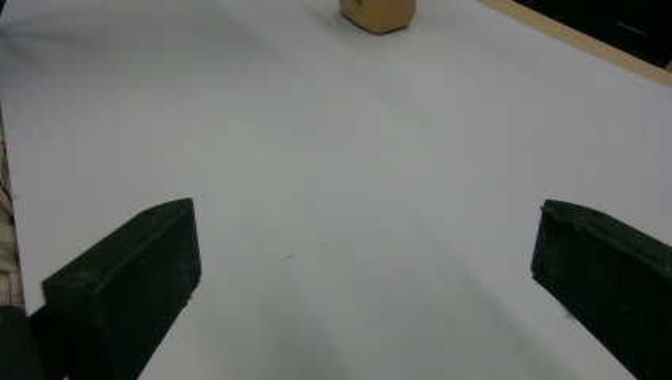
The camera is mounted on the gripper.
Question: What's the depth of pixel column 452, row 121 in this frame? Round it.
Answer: 27 cm.

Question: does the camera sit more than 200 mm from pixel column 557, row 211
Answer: no

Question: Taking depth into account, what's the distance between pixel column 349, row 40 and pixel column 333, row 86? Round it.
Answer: Roughly 8 cm in a straight line.

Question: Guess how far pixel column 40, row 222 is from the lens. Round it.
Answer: About 19 cm from the camera.

